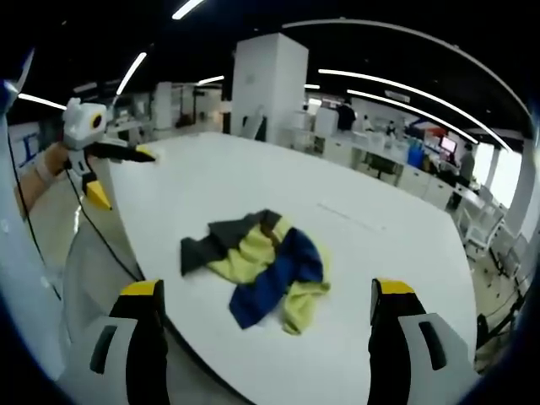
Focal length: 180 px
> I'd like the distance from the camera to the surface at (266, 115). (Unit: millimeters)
2752 mm
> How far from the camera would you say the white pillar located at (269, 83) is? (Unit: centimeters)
249 cm
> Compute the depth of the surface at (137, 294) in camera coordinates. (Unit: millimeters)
70 mm
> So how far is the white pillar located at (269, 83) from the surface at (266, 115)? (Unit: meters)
0.56 m
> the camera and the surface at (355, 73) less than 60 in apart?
no
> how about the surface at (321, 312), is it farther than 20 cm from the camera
yes
